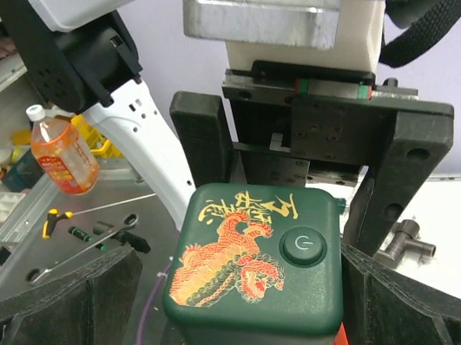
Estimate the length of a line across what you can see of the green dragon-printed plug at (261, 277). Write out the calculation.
Actual span ≈ 5.4 cm
Edge pixels: (170, 271), (341, 284)
Span in pixels = √((341 − 170)² + (284 − 271)²) = 171 px
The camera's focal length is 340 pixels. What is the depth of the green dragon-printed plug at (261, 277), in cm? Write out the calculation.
Distance = focal length × actual span / span in pixels = 340 × 5.4 / 171 = 10.7 cm
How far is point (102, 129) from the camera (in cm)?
36.6
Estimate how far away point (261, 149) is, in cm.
17.8
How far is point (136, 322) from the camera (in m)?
0.525
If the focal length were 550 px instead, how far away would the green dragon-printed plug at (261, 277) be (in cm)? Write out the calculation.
Distance = focal length × actual span / span in pixels = 550 × 5.4 / 171 = 17.4 cm
